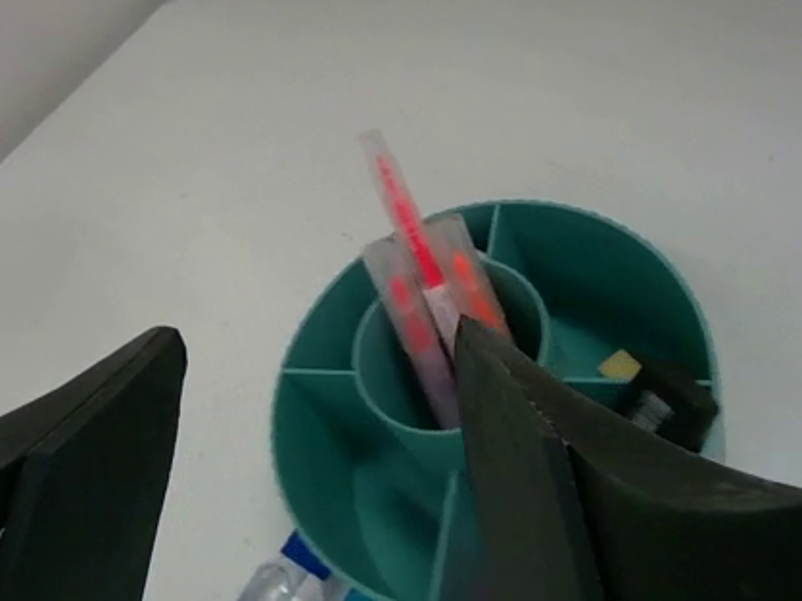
Relative to the end effector, the teal organizer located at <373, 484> falls on the right.
Ignoring sideways offset, the teal organizer is ahead of the fingertips along the gripper's pointing direction by 4 centimeters.
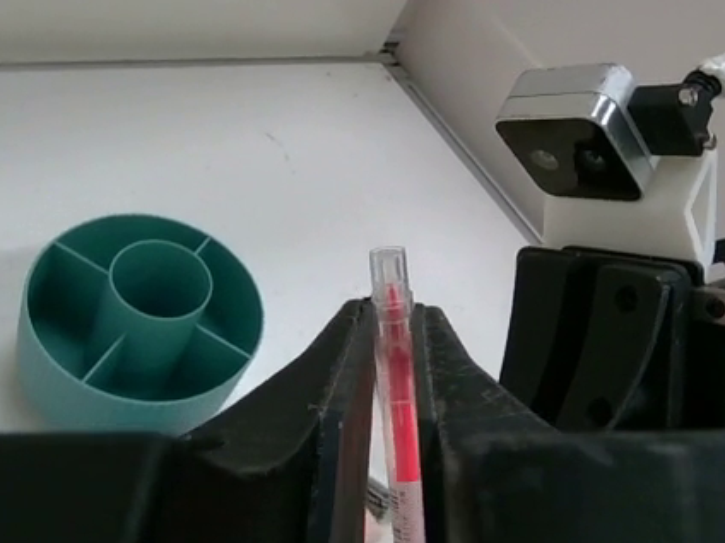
Relative to the end effector, the teal organizer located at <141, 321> falls on the left.
Ignoring sideways offset, the teal organizer is ahead of the fingertips along the gripper's pointing direction by 13 centimeters.
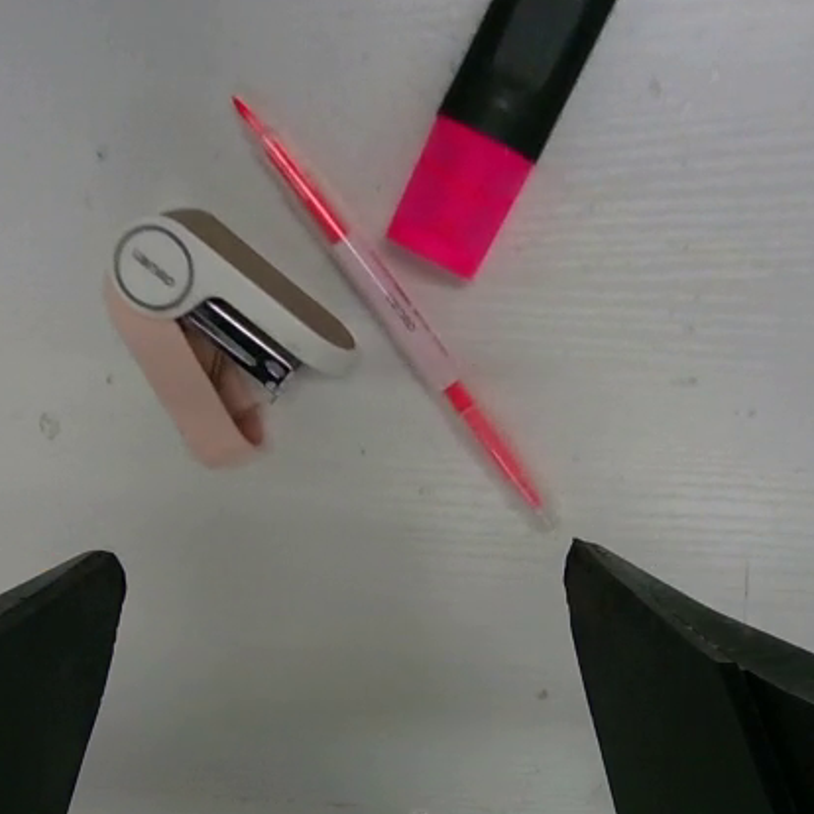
Ignoring sideways offset, the thin salmon-pink pencil-like highlighter located at <358, 262> is ahead of the fingertips along the gripper's pointing direction by 10 centimeters.
